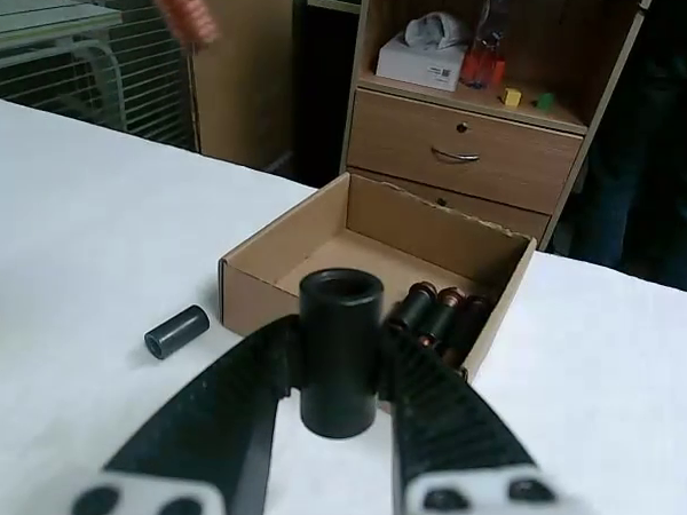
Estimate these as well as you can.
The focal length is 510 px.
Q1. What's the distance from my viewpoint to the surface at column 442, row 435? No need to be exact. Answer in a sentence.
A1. That's 0.09 meters.

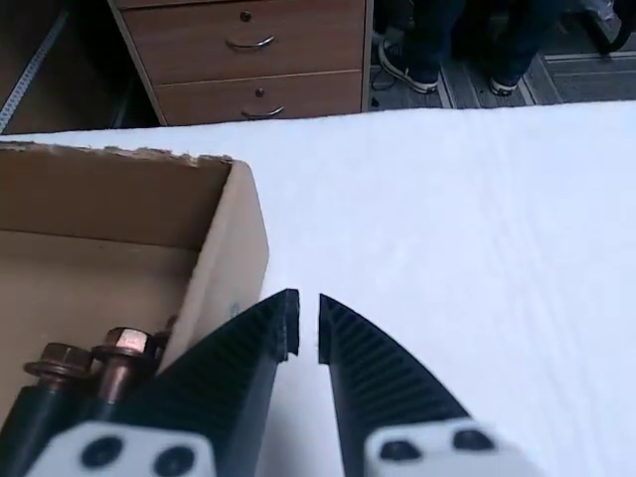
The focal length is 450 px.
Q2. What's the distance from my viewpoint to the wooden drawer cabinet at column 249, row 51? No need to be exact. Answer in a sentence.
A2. That's 0.99 meters.

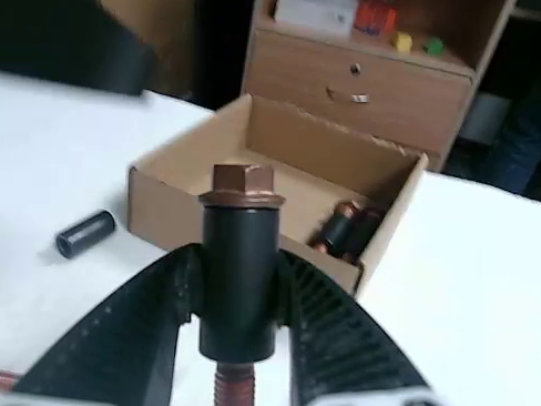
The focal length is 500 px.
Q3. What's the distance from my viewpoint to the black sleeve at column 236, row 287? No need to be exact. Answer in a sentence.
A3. That's 0.13 meters.

